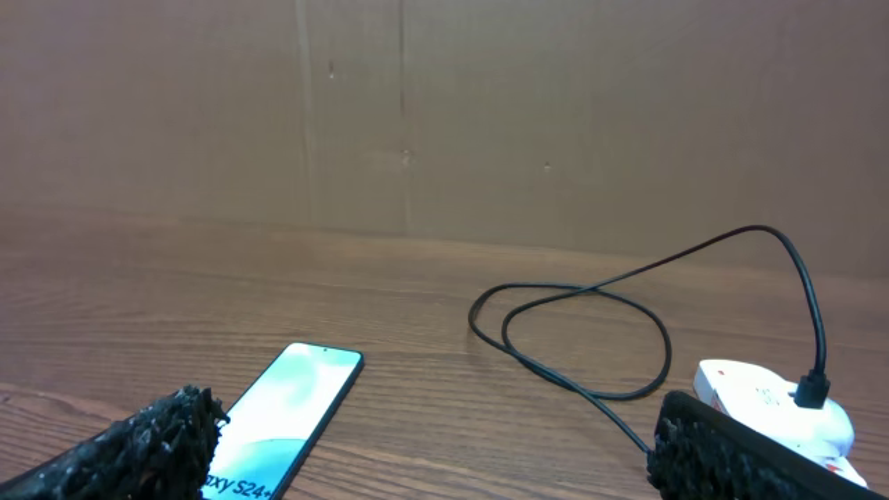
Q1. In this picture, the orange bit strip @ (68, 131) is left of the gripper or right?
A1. Not found

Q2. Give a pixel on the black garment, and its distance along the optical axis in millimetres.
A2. No black garment in view

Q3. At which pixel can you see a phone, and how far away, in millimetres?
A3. (285, 409), 344 millimeters

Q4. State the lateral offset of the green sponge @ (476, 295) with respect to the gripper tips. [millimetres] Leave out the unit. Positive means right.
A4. Not visible

